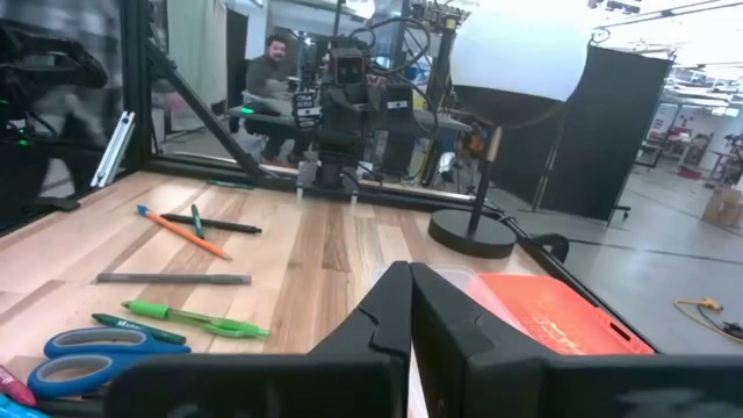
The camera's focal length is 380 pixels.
In the wrist camera view, aligning the jaws with the blue-handled scissors takes a move of 0.220 m to the left and 0.145 m down.
Centering the tool tip on the green pen located at x=230, y=329 calls for a sideways translation of 0.140 m to the left.
From the end effector fingertips to the red crayon it is 0.283 m.
For the fingertips to be even with the green pen located at x=230, y=329, the arm must advance 0.187 m.
Aiming the end effector at the green pen located at x=230, y=329 requires, in the camera image, a move down.
